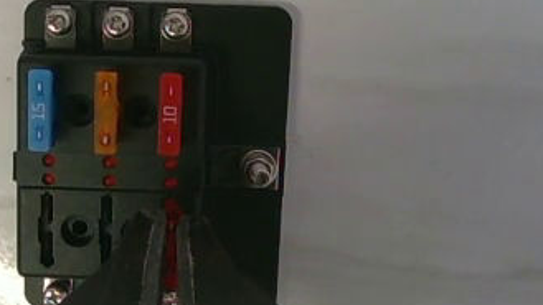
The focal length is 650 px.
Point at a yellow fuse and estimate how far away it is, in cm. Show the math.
Position in the image: (106, 79)
Edge pixels: (106, 71), (106, 154)
Size in the image = 154 − 71 = 83 px
Real size ≈ 2.1 cm
Distance from the camera = focal length × real size / size in the image = 650 × 2.1 / 83 = 16.4 cm
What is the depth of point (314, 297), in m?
0.185
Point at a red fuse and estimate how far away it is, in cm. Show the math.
Position in the image: (169, 137)
Edge pixels: (169, 156), (171, 73)
Size in the image = √((171 − 169)² + (156 − 73)²) = 83 px
Real size ≈ 2.1 cm
Distance from the camera = focal length × real size / size in the image = 650 × 2.1 / 83 = 16.4 cm
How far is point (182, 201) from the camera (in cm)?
16.9
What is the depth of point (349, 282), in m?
0.184
